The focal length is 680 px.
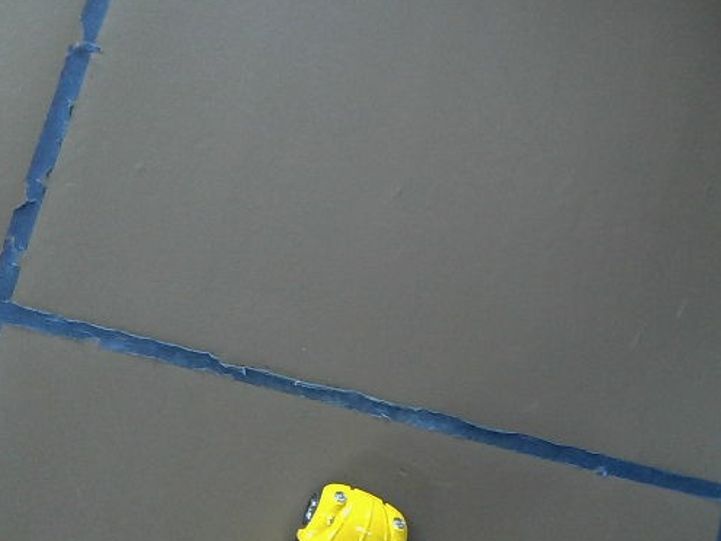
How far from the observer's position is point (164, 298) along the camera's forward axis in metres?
0.321

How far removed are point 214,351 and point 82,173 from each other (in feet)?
0.336

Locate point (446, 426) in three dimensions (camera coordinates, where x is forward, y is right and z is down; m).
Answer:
(0.345, 0.044, 0.079)

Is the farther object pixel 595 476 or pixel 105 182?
pixel 595 476

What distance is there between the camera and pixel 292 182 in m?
0.332

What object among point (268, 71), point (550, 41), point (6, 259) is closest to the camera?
point (6, 259)

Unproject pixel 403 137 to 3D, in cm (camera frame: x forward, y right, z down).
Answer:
(34.2, 2.2, -6.8)

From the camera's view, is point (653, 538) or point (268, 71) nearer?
point (268, 71)

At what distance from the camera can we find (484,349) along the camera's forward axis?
349 mm

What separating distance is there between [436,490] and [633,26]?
27.0 cm

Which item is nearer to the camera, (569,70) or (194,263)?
(194,263)

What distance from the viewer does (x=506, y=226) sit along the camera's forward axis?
1.154ft

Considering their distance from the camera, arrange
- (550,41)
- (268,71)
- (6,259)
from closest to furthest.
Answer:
(6,259), (268,71), (550,41)

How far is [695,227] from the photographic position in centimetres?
37.0

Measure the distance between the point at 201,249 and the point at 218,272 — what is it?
0.014 meters

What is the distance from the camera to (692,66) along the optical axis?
1.215 feet

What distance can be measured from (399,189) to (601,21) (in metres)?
0.147

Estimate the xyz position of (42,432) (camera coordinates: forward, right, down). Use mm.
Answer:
(311, -143, 73)

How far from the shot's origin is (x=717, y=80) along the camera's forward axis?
37.3 centimetres

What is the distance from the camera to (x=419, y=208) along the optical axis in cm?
34.3

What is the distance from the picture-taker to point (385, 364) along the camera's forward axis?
0.340 m

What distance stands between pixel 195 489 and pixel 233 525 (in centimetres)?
2.5

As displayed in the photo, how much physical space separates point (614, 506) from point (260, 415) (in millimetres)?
194
